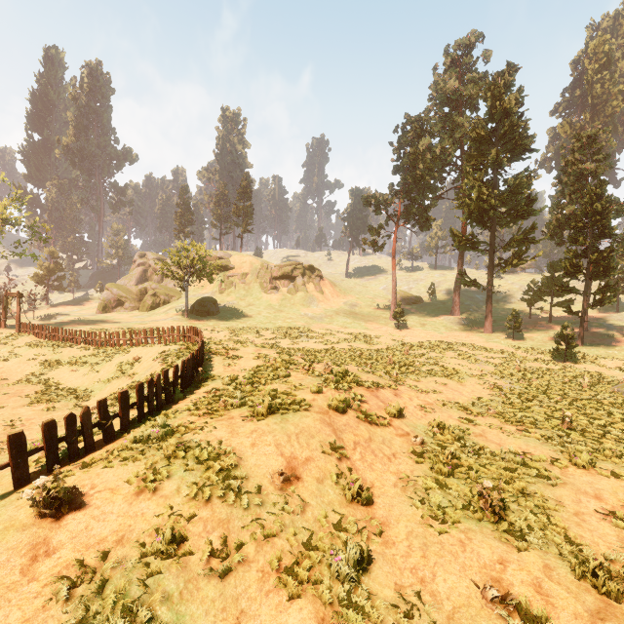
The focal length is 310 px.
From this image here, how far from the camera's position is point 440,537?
627cm

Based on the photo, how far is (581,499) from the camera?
7785 mm

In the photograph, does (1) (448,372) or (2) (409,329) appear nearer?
(1) (448,372)

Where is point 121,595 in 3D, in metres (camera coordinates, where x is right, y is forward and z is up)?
(-2.79, 4.57, -4.15)

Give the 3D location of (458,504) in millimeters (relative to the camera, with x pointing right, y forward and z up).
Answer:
(3413, 7258, -4479)

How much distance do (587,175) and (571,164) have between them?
2.71 metres

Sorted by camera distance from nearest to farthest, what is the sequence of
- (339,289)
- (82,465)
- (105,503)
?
(105,503) → (82,465) → (339,289)

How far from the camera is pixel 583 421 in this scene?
13.0m

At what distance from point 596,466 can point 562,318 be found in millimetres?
47816

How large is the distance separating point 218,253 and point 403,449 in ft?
187

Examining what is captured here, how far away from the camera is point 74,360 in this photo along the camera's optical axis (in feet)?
75.2

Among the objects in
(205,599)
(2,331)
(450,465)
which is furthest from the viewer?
(2,331)

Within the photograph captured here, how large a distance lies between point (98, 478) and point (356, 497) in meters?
5.69

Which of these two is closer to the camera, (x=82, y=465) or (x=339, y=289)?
(x=82, y=465)

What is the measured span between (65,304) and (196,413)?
2697 inches

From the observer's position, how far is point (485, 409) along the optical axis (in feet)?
46.6

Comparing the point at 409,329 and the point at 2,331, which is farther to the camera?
the point at 409,329

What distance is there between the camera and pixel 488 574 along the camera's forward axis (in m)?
5.46

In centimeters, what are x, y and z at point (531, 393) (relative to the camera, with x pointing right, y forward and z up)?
(1216, 1725, -450)

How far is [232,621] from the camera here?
4477 mm

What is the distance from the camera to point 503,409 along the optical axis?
574 inches

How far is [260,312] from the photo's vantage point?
46.4 m

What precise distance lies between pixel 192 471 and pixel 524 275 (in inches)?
3428
